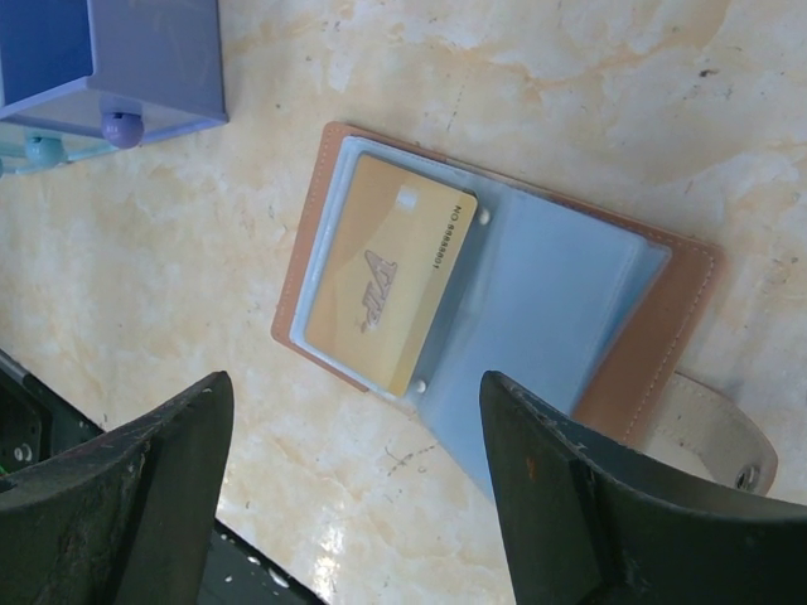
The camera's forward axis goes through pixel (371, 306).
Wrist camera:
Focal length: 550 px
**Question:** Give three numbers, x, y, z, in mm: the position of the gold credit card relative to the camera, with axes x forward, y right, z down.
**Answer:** [212, 13, -36]

